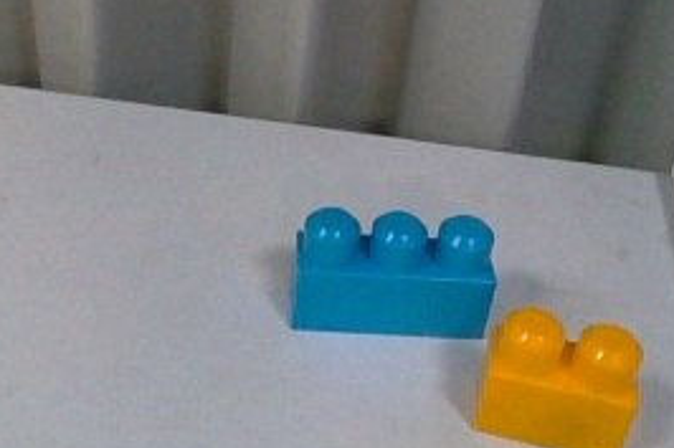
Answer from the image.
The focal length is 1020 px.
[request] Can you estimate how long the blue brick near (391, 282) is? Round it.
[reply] It comes to about 4in.
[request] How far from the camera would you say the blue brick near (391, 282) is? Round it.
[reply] It's about 19in away.
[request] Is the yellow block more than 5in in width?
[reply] no
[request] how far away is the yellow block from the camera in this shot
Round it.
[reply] The depth is 17in.
